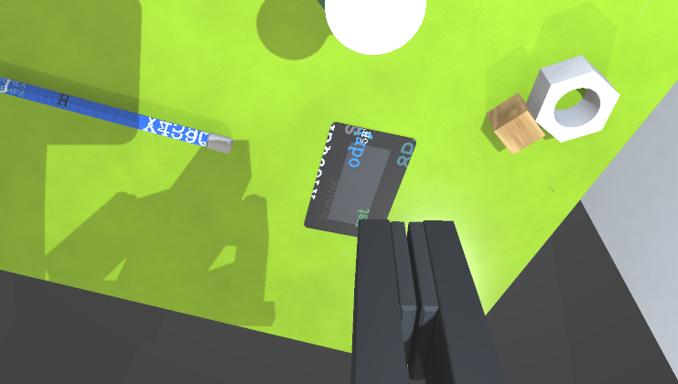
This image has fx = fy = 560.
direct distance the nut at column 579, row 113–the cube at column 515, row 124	4.1 cm.
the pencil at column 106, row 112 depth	32.4 cm.
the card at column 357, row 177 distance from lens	36.2 cm.
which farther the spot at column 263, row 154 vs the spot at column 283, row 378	The spot at column 283, row 378.
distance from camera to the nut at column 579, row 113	32.4 cm.
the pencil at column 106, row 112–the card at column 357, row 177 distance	15.6 cm.
